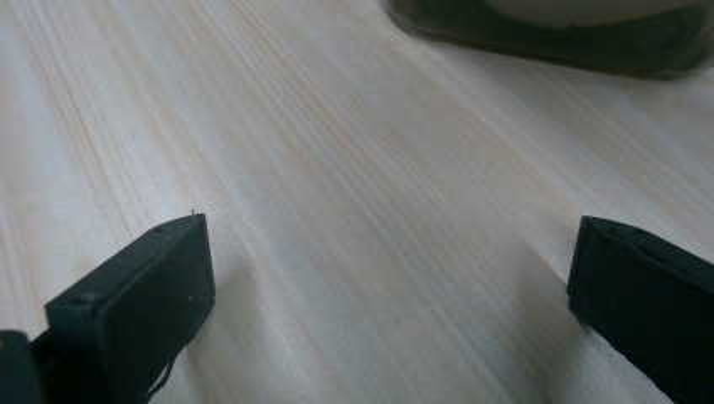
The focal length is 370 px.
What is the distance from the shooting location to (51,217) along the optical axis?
0.106 m

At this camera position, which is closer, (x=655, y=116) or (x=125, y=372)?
(x=125, y=372)

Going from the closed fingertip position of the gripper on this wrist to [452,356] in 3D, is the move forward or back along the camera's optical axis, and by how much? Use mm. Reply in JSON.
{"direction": "back", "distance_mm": 23}

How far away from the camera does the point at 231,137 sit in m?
0.119

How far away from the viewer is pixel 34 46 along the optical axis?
0.454 ft

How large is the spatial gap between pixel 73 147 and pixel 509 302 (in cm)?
14.0

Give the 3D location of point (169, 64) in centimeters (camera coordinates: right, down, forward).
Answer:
(-6.9, -5.0, 13.4)

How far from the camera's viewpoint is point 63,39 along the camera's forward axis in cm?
14.0

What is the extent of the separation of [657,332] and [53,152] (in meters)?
0.163

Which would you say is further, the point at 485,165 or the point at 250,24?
the point at 250,24

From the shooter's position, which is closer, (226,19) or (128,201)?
(128,201)

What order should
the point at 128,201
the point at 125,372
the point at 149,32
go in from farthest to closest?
1. the point at 149,32
2. the point at 128,201
3. the point at 125,372

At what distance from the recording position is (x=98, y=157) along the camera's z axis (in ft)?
0.379

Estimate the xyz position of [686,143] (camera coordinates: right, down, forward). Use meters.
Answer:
(0.106, -0.019, 0.117)

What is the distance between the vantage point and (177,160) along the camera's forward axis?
0.377 feet

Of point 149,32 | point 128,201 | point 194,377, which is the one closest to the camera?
point 194,377

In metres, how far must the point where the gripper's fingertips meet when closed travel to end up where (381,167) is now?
0.017

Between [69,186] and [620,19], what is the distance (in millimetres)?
178

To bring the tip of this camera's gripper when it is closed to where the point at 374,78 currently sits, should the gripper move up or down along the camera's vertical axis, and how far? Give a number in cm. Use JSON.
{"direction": "up", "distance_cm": 5.1}

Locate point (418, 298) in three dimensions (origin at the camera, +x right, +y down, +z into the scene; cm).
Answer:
(1.6, 2.5, 9.5)

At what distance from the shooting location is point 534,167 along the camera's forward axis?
113mm

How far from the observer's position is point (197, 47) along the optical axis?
0.138 metres

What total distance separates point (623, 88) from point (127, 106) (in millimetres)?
173

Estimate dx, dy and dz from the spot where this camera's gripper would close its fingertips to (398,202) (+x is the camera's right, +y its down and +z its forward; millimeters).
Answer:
(4, -6, -4)

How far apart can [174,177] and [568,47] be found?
139 millimetres

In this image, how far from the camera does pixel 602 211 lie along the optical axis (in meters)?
0.107

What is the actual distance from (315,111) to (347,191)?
0.106 feet
